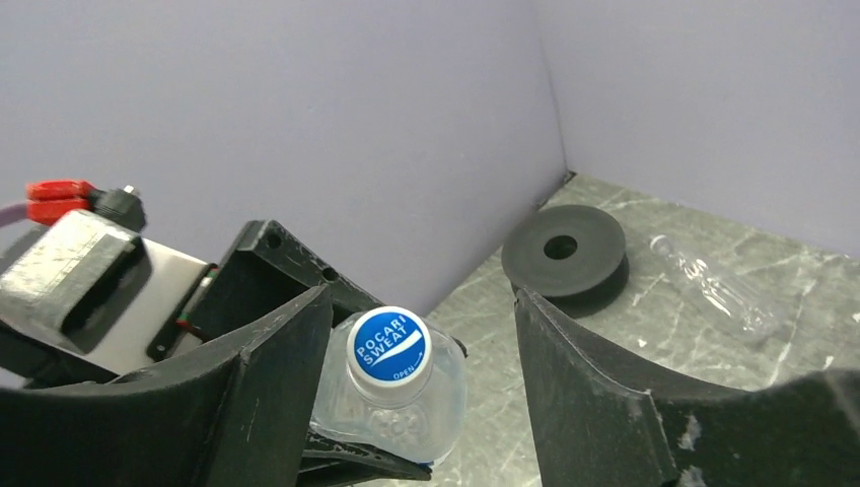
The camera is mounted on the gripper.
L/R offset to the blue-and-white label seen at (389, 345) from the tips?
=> 11 mm left
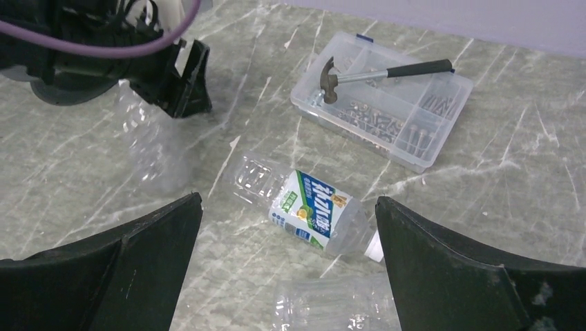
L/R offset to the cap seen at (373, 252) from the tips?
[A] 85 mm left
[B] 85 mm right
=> [B] 85 mm right
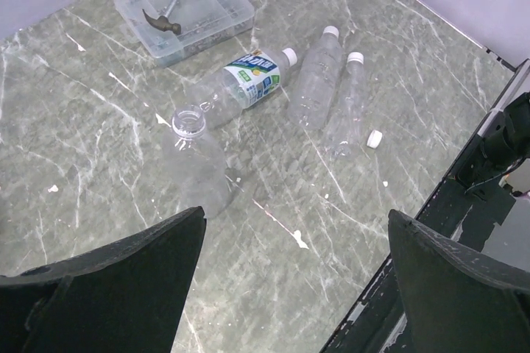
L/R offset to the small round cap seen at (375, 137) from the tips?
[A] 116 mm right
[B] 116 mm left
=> [A] 116 mm right
